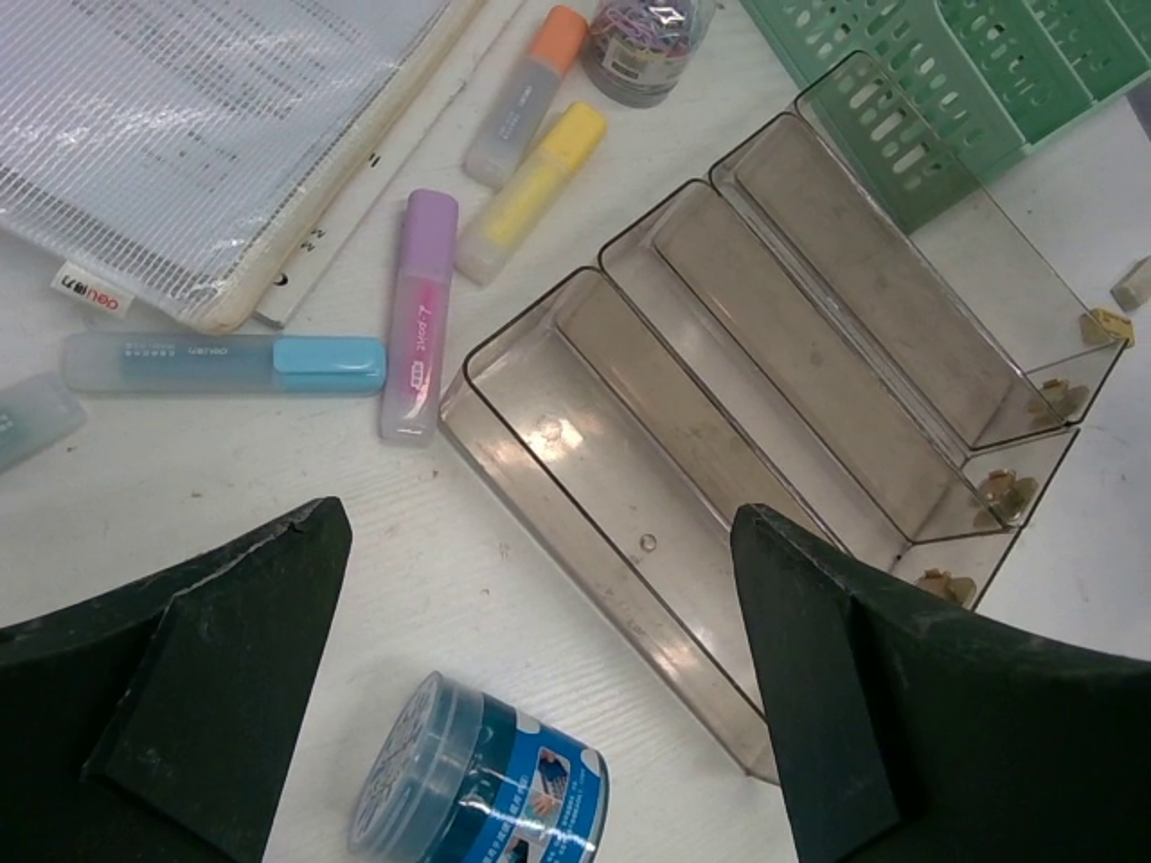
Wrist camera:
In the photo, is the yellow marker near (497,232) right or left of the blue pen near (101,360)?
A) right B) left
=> A
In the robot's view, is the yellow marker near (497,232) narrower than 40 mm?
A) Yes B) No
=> A
